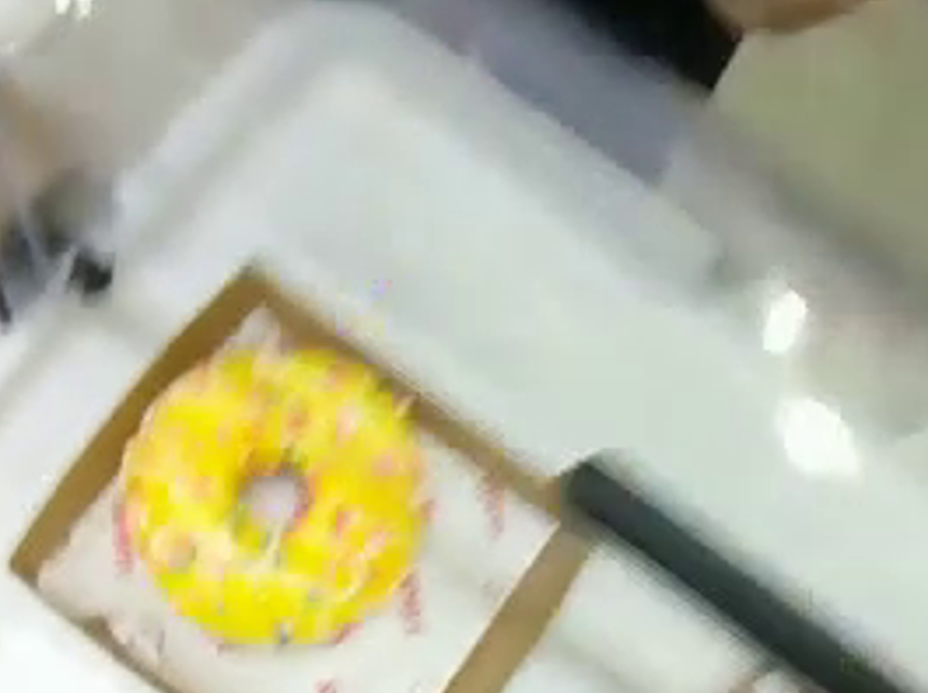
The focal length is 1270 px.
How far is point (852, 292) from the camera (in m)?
0.432
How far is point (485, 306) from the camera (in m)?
0.442
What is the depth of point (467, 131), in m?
0.449
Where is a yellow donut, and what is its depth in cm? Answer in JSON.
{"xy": [274, 519], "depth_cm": 39.0}
